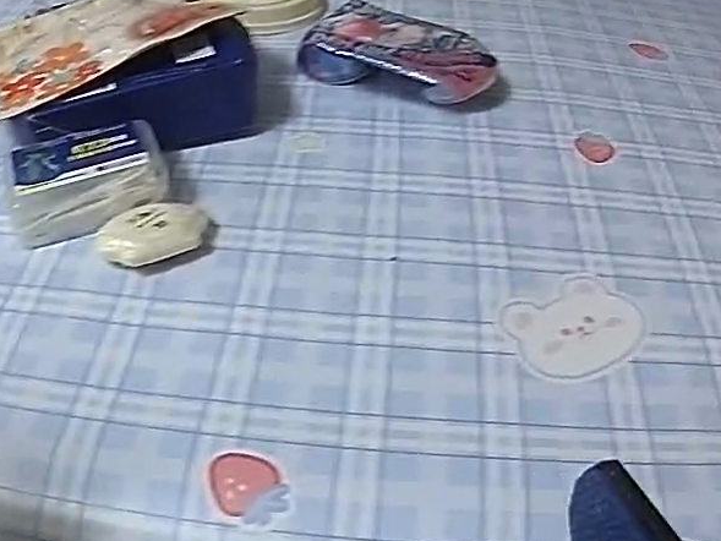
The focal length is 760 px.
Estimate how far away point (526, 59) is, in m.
0.47
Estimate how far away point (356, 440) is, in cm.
26.6
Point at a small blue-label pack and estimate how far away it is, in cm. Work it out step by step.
Pixel: (88, 179)
Opposite edges: (9, 204), (167, 162)
Span in pixels = √((167 - 9)² + (204 - 162)²) = 163 px
True span ≈ 7.8 cm
Depth = focal length · true span / span in pixels = 760 · 7.8 / 163 = 36.4 cm
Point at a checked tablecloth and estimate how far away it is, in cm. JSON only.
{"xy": [394, 338], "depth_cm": 30.2}
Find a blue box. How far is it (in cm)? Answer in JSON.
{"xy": [192, 105], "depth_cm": 39.7}
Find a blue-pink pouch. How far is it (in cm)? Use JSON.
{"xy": [400, 50], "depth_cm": 44.2}
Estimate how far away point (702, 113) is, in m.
0.42
